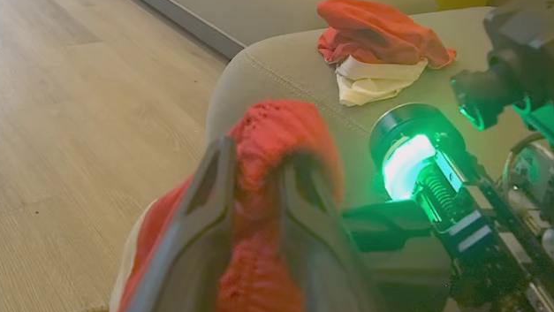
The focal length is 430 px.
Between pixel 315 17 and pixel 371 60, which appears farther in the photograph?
pixel 315 17

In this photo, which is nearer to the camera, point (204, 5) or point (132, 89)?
point (132, 89)

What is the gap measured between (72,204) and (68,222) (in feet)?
0.146

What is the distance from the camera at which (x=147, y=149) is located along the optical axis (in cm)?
98.8

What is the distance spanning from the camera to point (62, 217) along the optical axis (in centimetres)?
79.3

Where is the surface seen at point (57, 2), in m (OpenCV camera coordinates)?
(-0.831, -0.578, 1.540)

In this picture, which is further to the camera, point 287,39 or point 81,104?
point 81,104

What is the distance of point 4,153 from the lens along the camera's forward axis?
34.72 inches

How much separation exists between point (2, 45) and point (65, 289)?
885 mm

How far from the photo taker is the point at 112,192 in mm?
867

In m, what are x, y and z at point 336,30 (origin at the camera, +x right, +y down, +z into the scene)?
(0.089, -0.192, 0.642)

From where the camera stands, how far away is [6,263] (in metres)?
0.699

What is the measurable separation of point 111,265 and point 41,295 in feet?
0.360

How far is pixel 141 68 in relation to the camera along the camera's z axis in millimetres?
1282

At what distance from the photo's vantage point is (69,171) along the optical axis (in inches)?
34.75

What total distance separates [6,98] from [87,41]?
0.392 meters

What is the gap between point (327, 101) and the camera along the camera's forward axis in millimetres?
612
